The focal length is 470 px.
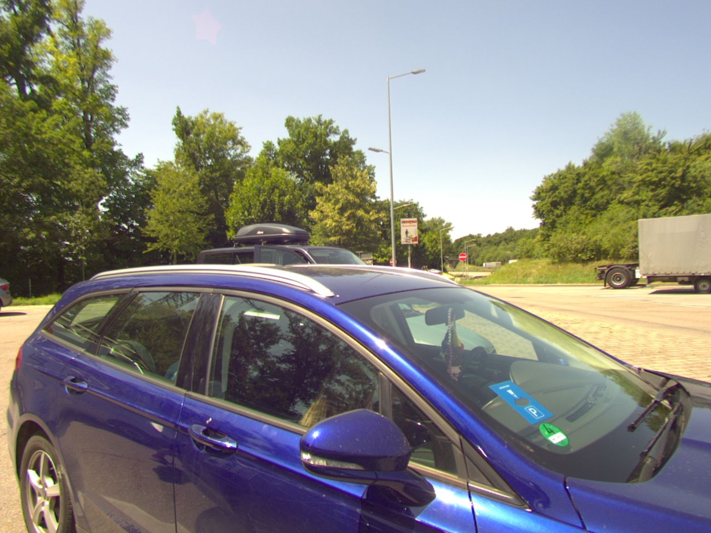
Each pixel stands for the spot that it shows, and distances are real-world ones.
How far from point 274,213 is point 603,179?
34.9 metres

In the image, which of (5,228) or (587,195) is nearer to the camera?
(5,228)

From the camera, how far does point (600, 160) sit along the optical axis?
51069mm

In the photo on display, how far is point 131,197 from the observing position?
37252 millimetres

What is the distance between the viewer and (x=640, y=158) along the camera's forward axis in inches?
1818

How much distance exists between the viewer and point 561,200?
47565 millimetres

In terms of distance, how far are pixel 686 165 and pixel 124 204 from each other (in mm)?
42477

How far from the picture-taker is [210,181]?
144ft

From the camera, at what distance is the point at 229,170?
5018 centimetres

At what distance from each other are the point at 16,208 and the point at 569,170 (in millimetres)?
47891

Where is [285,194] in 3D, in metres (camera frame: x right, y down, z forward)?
(-5.29, -5.23, 35.19)

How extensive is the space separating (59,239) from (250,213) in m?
12.7

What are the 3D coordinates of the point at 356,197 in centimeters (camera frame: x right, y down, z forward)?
(0, -354, 2504)

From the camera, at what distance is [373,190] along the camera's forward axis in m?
24.2

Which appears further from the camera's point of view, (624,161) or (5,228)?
(624,161)

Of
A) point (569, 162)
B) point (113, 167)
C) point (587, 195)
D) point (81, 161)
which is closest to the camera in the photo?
point (81, 161)

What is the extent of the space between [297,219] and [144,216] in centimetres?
1262

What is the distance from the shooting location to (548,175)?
53040mm

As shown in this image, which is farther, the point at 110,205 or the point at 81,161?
the point at 110,205

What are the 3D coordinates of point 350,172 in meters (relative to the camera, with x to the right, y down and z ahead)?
(-0.32, -4.79, 24.88)

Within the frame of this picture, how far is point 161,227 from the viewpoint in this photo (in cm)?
3233

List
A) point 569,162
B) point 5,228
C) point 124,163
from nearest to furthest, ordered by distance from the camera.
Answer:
point 5,228 → point 124,163 → point 569,162

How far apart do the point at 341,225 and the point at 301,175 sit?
5046cm
